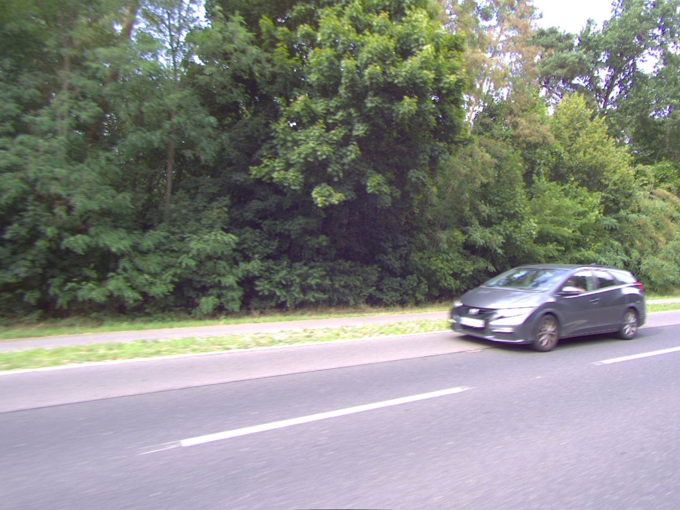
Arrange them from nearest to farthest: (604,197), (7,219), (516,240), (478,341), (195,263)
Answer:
1. (478,341)
2. (7,219)
3. (195,263)
4. (516,240)
5. (604,197)

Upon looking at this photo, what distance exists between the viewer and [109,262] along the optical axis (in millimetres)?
14324

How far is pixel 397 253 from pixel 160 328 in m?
10.8

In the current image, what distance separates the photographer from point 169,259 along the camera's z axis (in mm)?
12393

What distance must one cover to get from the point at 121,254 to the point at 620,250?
77.8ft

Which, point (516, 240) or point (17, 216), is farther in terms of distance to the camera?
point (516, 240)

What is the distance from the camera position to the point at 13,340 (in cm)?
774

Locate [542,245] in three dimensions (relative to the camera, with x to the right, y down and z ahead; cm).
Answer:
(897, -38, 1837)

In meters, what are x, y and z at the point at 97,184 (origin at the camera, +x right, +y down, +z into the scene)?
(-6.16, -1.71, 10.72)

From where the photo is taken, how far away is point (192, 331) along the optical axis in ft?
27.2

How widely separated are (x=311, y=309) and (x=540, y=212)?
11.1m

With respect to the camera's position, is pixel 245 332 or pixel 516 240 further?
pixel 516 240

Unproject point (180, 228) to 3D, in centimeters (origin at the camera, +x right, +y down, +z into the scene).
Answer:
(-494, -80, 1306)

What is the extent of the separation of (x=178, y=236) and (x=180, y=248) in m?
0.40

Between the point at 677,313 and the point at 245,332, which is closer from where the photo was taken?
the point at 245,332

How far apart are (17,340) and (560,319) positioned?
9825mm

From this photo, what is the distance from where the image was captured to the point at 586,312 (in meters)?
7.68

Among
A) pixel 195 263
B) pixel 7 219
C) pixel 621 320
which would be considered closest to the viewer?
pixel 621 320

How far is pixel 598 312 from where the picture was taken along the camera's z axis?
25.3 ft

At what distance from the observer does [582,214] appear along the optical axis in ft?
70.1

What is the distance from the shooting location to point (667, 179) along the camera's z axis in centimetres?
2996

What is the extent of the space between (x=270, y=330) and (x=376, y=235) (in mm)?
10465

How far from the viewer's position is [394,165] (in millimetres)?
17856
